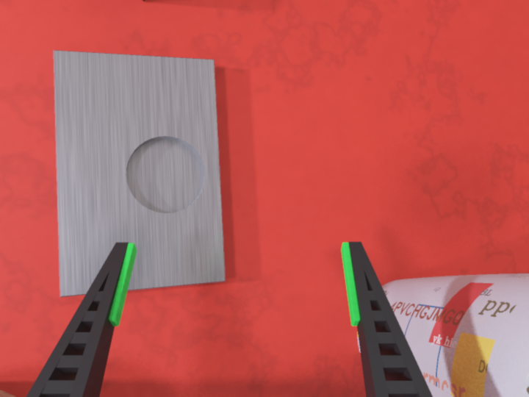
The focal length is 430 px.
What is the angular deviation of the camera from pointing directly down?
18 deg
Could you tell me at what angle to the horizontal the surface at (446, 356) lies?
84 deg
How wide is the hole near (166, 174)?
1.3 in
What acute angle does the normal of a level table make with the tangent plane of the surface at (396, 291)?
8 deg
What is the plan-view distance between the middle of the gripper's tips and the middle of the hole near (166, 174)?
1.4 in
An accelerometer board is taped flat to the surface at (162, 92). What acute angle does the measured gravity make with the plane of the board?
90 deg
